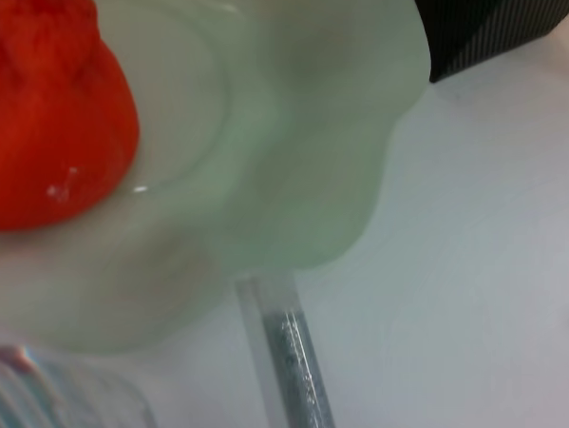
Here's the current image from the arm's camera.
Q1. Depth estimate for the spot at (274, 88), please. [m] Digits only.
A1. 0.252

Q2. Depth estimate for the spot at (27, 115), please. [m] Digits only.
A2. 0.170

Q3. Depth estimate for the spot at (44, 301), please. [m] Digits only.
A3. 0.187

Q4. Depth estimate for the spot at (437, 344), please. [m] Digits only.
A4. 0.236

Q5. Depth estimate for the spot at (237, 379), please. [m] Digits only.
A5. 0.218

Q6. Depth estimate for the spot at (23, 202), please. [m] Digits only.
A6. 0.183

